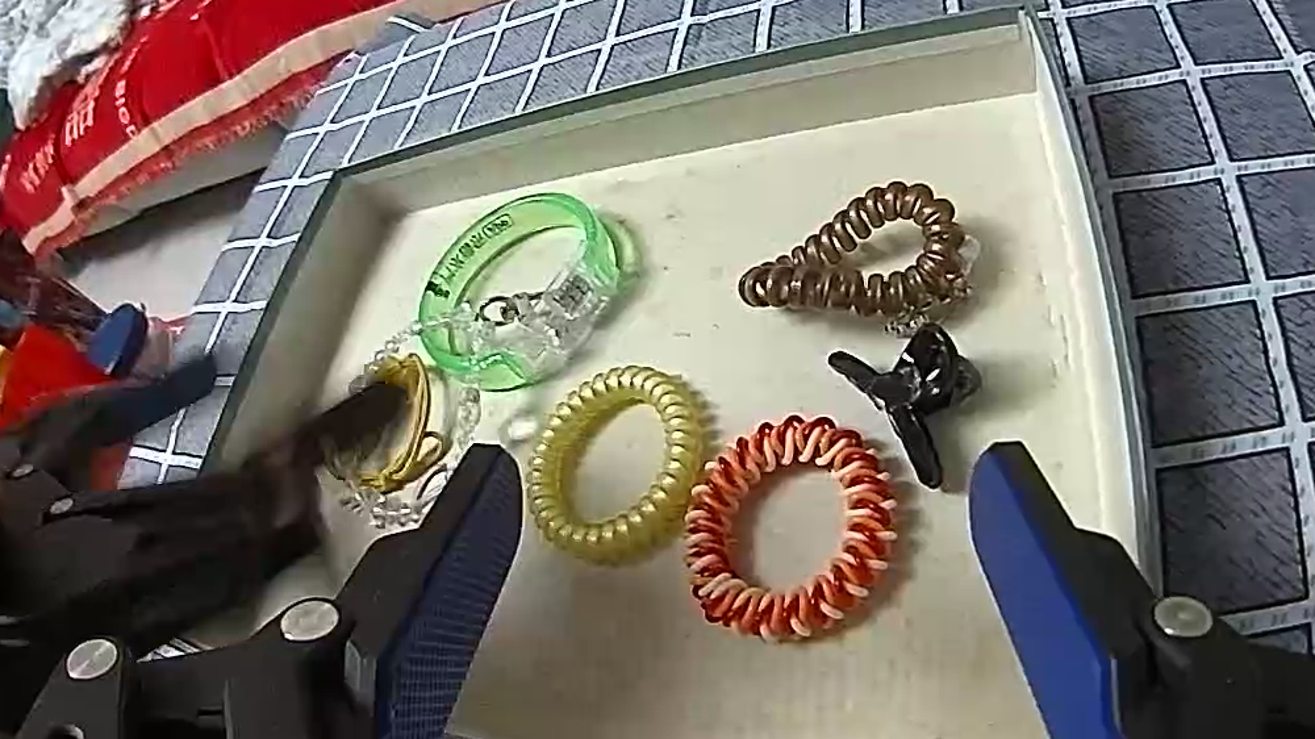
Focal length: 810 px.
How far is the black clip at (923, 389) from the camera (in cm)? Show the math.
Actual span ~ 2.3 cm
Opposite edges: (888, 417), (965, 358)
Apparent span = sqrt((965 - 888)**2 + (417 - 358)**2) = 97 px
Depth = focal length * actual span / apparent span = 810 * 2.3 / 97 = 19.2 cm
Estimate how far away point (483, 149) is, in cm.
30.7
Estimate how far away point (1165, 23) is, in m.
0.25
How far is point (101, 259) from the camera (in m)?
1.79
